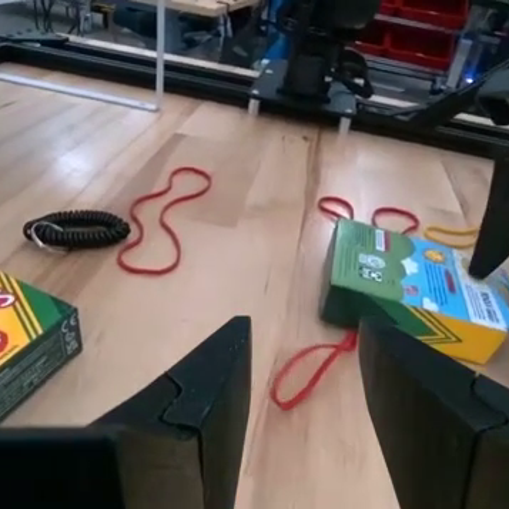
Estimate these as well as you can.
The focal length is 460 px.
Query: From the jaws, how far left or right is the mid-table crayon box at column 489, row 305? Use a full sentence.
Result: The lateral shift required before the jaws line up with the mid-table crayon box at column 489, row 305 is 4.4 inches to the right.
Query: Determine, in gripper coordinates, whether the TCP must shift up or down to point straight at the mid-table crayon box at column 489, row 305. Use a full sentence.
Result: In the tool frame, pointing straight at the mid-table crayon box at column 489, row 305 requires the gripper to move down.
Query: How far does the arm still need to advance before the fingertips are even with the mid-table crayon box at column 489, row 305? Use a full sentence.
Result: The remaining forward travel before the fingers are even with the mid-table crayon box at column 489, row 305 is 5.2 inches.
